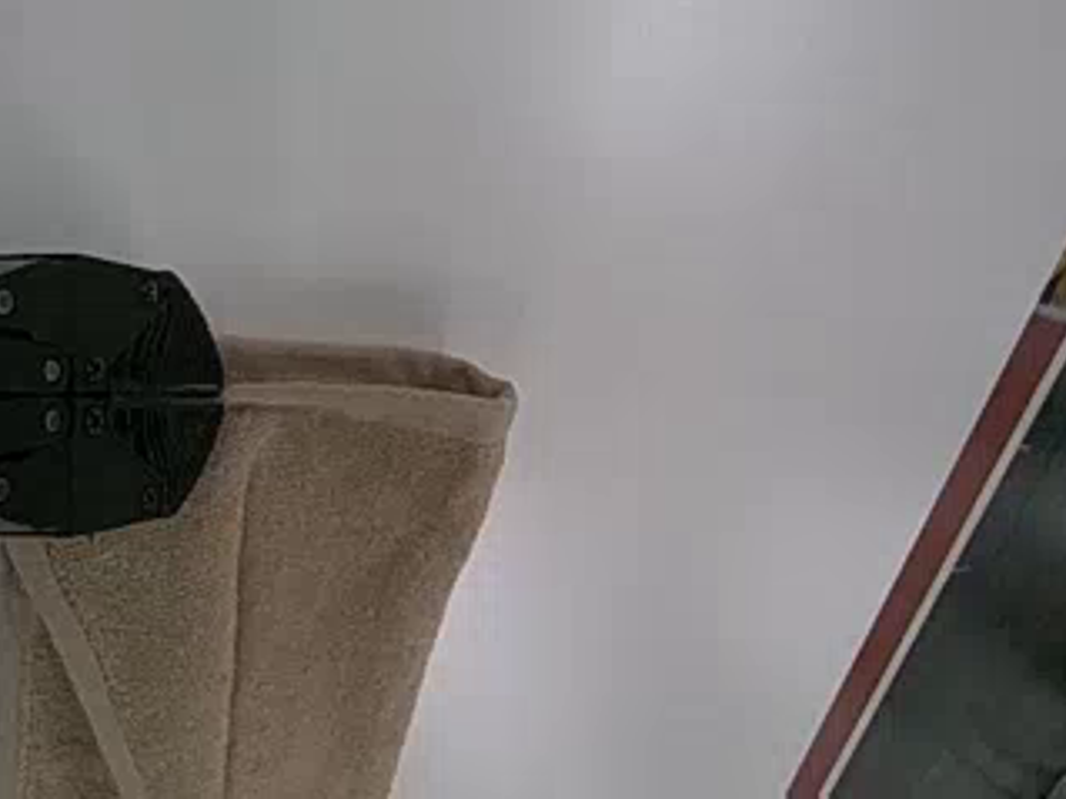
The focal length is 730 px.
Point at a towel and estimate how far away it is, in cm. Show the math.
Location: (215, 636)
Edge pixels: (2, 563), (450, 587)
Apparent size = √((450 − 2)² + (587 − 563)²) = 449 px
True size ≈ 14.4 cm
Depth = focal length × true size ÷ apparent size = 730 × 14.4 ÷ 449 = 23.4 cm
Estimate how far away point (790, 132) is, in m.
0.30
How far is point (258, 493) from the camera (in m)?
0.23
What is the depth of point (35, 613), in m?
0.22
